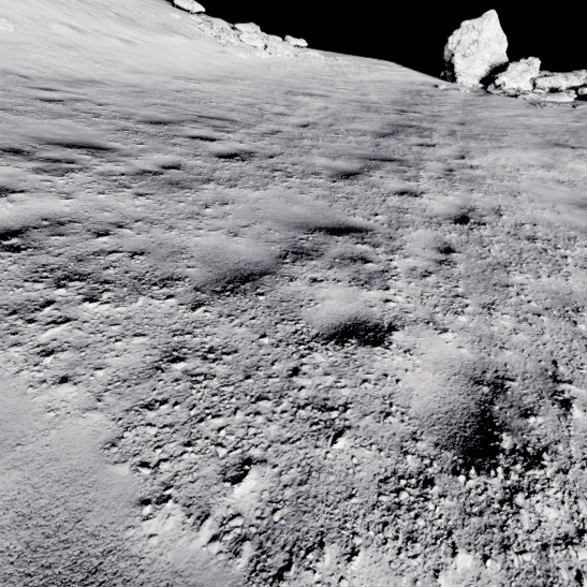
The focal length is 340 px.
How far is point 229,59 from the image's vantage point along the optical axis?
51.2 ft

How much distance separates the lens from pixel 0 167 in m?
4.03

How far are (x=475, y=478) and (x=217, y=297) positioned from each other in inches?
83.1

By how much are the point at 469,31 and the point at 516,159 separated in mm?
13570

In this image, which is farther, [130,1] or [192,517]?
[130,1]

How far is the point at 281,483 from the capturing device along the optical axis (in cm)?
170

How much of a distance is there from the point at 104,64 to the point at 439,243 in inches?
471

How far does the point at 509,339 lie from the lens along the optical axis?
3.02m

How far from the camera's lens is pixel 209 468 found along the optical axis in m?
1.69

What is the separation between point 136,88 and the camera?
31.7 ft

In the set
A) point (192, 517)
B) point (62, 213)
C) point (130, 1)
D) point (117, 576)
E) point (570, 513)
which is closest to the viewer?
point (117, 576)

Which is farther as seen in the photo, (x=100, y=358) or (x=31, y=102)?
(x=31, y=102)

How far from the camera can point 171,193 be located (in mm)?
4437

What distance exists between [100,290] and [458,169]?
782 centimetres

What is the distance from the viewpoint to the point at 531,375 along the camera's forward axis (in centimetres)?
269

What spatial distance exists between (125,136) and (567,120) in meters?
14.6

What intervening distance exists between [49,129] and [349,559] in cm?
694

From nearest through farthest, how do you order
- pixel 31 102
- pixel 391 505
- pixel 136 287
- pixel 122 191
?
pixel 391 505 < pixel 136 287 < pixel 122 191 < pixel 31 102

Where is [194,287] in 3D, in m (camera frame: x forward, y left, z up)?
(2.87, 0.84, 0.05)

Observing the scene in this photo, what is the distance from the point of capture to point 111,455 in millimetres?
1658

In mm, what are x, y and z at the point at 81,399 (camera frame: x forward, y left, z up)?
(1867, 1181, -589)

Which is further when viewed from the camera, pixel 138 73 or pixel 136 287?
pixel 138 73

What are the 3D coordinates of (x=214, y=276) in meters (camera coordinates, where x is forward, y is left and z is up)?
(3.05, 0.71, 0.15)
